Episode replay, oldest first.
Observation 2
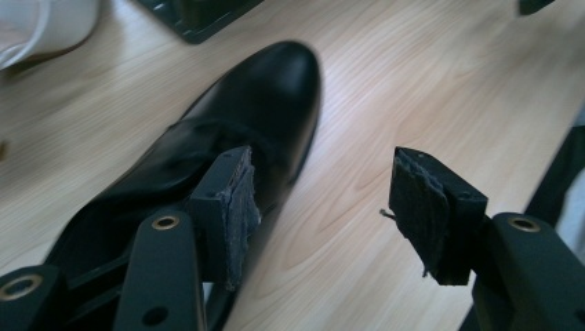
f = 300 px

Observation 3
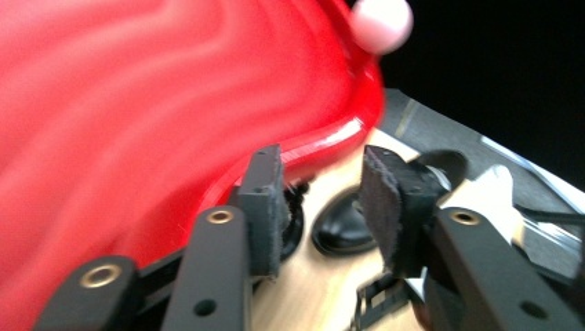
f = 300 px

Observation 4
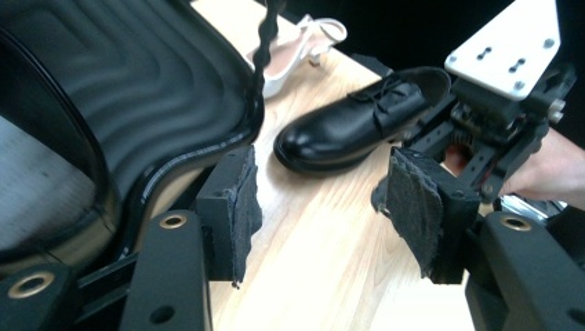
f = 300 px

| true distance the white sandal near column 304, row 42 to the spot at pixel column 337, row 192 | 9 inches |
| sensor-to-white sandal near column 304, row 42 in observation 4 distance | 18 inches |
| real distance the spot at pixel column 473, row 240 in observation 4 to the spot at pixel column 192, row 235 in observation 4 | 3 inches |
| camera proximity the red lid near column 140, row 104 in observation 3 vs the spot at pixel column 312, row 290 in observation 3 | The red lid near column 140, row 104 in observation 3 |
